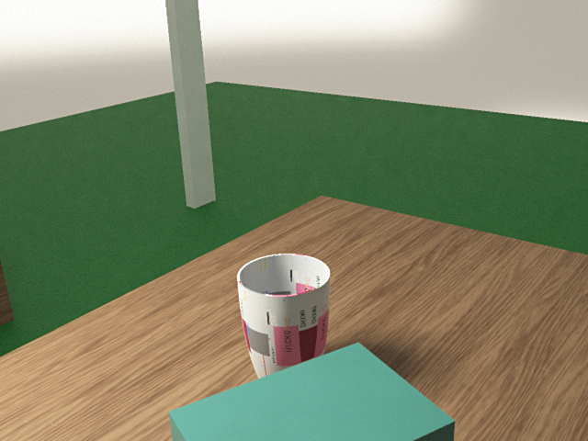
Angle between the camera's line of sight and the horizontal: 22°
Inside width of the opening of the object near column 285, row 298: 5.7 cm
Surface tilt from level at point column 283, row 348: 84°
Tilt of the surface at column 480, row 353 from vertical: 90°
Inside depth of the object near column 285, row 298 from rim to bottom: 7.7 cm
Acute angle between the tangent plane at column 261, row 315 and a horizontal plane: 88°
